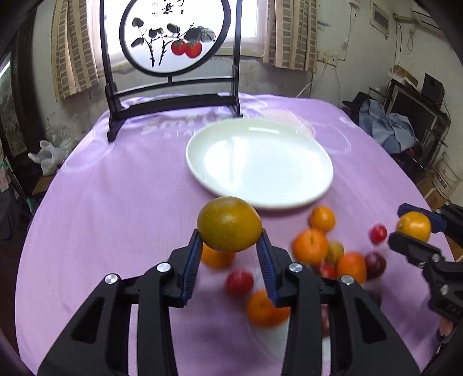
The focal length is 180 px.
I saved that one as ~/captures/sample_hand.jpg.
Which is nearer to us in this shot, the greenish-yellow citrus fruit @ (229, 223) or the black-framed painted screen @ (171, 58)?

The greenish-yellow citrus fruit.

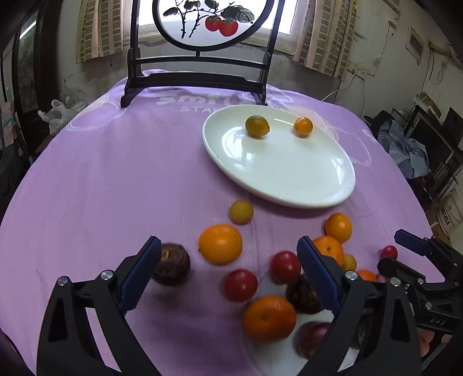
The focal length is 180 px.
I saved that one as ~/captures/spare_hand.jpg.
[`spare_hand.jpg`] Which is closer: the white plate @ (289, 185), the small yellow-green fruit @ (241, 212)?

The small yellow-green fruit.

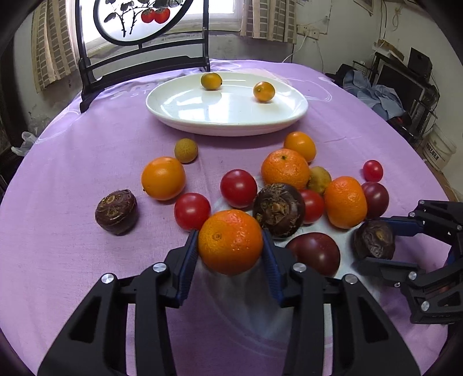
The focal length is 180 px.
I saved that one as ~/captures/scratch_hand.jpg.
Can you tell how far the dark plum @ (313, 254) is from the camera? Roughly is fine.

93 mm.

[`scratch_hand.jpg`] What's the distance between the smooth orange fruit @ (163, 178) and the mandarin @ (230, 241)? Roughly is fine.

75 mm.

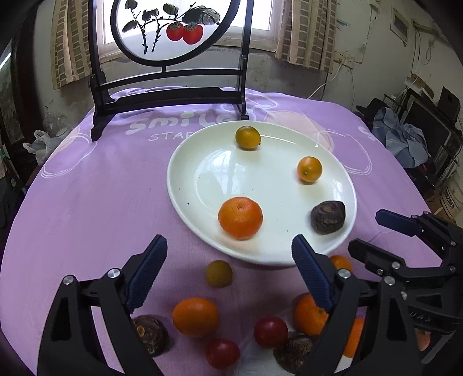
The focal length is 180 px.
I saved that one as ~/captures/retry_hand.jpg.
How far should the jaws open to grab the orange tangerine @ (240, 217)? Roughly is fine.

43 mm.

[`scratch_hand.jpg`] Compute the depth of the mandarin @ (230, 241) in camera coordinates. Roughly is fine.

99 mm.

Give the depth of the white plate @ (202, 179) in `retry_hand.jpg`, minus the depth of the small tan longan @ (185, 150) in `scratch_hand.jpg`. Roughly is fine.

64 mm.

